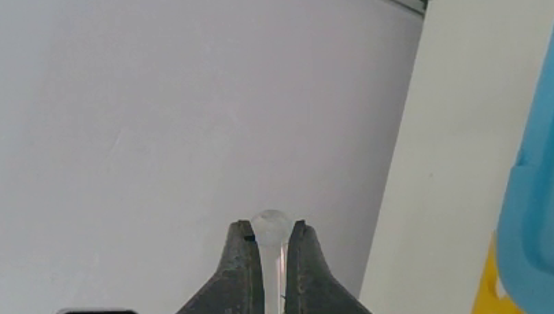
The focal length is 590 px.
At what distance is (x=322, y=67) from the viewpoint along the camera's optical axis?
808mm

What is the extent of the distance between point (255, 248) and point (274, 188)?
0.649 meters

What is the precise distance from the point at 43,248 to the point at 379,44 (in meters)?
0.517

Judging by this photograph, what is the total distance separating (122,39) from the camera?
0.718 metres

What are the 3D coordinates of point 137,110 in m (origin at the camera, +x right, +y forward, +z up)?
(-0.168, 0.718, 0.056)

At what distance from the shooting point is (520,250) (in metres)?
0.289

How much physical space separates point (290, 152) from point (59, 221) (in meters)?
0.297

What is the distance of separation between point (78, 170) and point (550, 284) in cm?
55.4

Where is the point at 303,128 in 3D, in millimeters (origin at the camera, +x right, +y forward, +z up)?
(36, 791, 38)

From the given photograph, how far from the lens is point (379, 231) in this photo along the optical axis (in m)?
0.732

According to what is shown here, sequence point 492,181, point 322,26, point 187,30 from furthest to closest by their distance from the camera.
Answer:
1. point 322,26
2. point 187,30
3. point 492,181

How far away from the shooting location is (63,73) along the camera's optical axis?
27.22 inches

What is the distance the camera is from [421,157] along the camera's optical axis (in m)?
0.698

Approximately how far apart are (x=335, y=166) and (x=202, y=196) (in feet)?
0.616

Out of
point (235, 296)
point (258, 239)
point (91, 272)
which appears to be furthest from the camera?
point (91, 272)

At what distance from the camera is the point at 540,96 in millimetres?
318

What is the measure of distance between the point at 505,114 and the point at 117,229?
0.448 metres

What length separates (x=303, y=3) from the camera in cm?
80.6

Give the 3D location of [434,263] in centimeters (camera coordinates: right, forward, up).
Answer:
(16.2, 60.8, -11.1)

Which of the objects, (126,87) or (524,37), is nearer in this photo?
(524,37)

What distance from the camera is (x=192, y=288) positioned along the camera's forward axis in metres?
0.723

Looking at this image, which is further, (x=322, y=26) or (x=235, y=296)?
(x=322, y=26)

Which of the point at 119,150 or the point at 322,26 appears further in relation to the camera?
the point at 322,26
